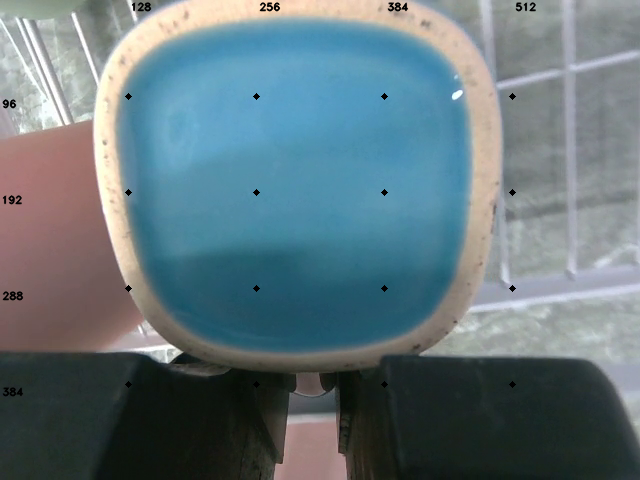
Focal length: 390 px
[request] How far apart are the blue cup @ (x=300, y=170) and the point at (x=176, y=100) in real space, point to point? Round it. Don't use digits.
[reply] One inch
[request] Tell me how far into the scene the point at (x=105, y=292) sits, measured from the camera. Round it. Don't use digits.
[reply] Four inches
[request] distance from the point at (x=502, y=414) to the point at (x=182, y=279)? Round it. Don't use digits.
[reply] Two inches
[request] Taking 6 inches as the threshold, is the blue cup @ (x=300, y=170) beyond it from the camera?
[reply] No
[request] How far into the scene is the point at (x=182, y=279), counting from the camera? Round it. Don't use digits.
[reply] Three inches
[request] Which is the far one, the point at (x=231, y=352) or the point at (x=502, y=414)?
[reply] The point at (x=231, y=352)
